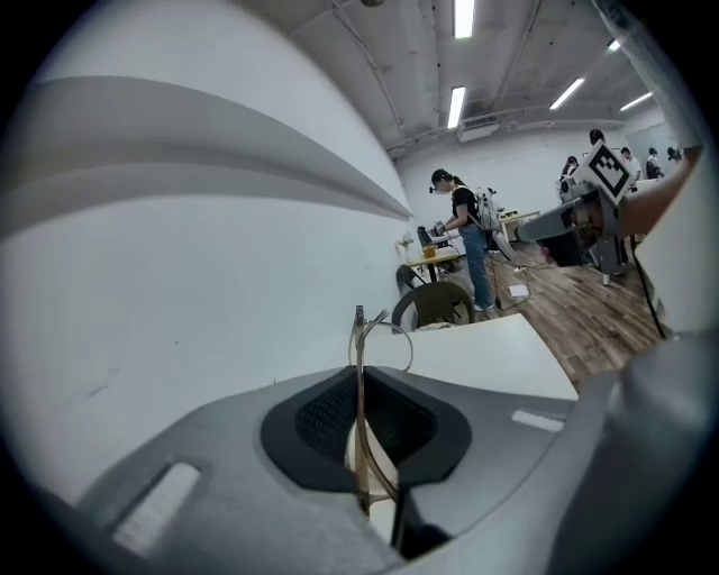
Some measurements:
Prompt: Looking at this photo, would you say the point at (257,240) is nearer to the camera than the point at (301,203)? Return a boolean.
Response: true

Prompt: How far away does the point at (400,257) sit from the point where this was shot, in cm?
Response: 196.8 cm

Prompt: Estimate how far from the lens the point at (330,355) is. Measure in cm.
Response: 57.0 cm

